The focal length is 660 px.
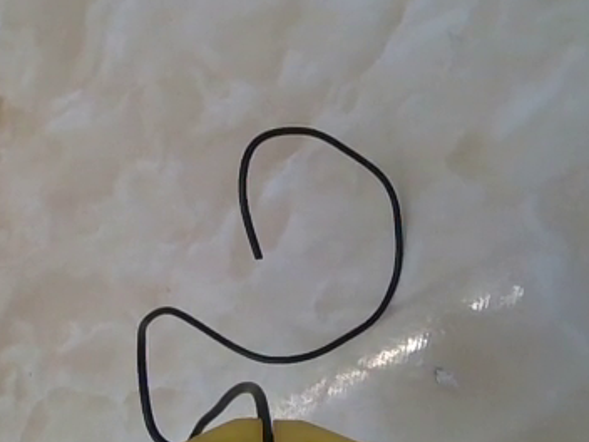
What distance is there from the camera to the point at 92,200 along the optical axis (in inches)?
8.58

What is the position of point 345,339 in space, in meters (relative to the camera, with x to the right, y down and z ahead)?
(0.014, 0.033, 0.185)

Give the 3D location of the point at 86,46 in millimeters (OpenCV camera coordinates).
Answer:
(-72, -60, 222)

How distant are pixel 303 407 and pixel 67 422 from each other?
0.277 feet

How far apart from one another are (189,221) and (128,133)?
0.125ft

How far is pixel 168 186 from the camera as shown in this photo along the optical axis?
0.21m

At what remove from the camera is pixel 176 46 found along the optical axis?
0.21 m

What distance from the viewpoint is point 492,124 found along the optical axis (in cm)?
17.4

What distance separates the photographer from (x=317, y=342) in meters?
0.19

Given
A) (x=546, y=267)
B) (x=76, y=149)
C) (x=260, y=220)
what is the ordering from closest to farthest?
(x=546, y=267)
(x=260, y=220)
(x=76, y=149)

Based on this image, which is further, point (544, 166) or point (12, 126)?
point (12, 126)

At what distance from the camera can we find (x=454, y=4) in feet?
0.59

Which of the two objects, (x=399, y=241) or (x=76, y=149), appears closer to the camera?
(x=399, y=241)

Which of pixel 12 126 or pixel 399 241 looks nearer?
pixel 399 241

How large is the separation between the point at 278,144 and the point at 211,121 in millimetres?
24

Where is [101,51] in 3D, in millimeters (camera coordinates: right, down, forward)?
(-66, -58, 220)

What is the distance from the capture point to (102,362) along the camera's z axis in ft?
0.70

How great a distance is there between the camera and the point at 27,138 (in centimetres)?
22.9

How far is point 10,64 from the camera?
0.23 meters

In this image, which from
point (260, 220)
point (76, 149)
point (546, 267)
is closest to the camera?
point (546, 267)

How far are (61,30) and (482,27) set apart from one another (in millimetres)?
142

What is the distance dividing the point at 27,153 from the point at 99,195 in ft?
0.12
